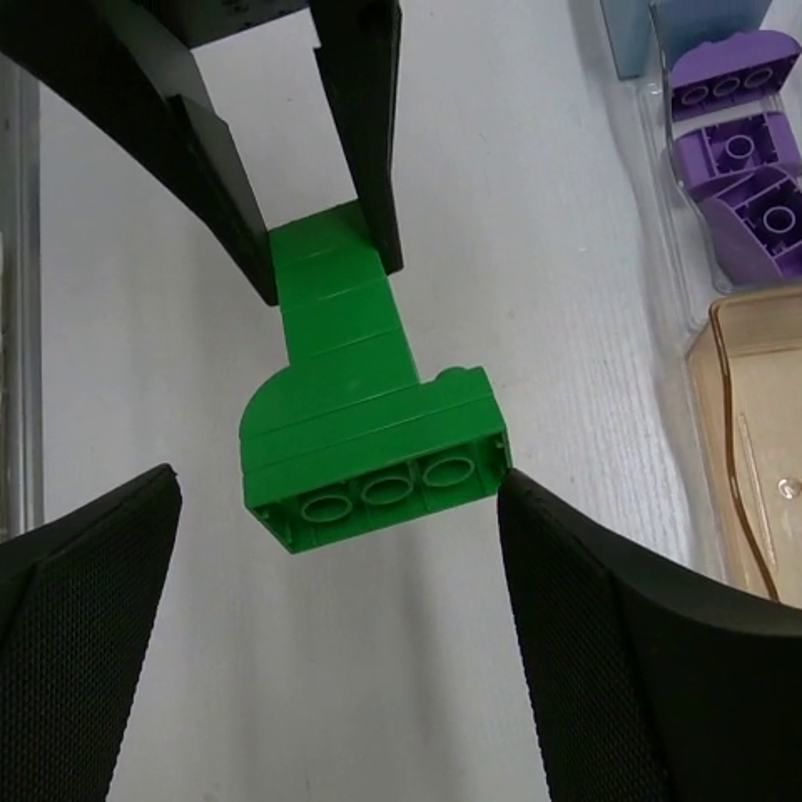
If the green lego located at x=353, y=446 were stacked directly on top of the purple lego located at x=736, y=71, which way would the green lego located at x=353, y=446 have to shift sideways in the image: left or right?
Right.
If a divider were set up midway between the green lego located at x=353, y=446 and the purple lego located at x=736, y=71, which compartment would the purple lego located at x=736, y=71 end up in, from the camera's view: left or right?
Right.
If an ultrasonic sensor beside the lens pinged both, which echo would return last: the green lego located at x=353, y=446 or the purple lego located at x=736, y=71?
The purple lego.
